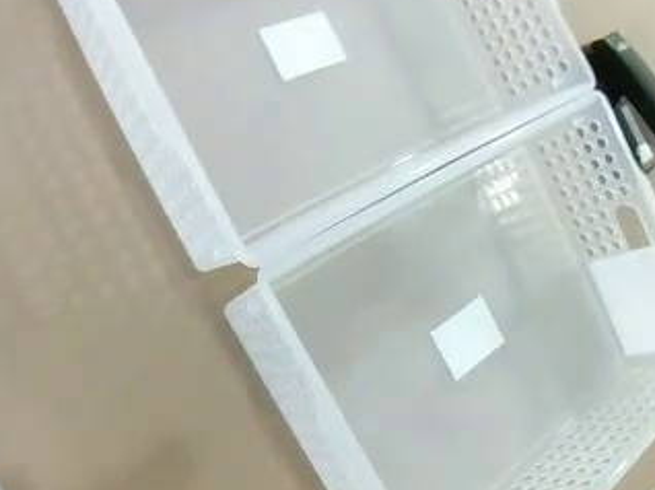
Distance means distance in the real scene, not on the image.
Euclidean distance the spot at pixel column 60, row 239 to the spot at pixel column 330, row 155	0.166 m
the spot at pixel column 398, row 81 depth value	0.480 m
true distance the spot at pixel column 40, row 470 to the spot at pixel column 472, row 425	0.260 m
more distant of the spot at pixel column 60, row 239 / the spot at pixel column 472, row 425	the spot at pixel column 472, row 425
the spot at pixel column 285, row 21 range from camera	0.447 m
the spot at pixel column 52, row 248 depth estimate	0.351 m
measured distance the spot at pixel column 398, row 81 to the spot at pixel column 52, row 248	0.245 m
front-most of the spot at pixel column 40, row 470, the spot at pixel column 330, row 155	the spot at pixel column 40, row 470
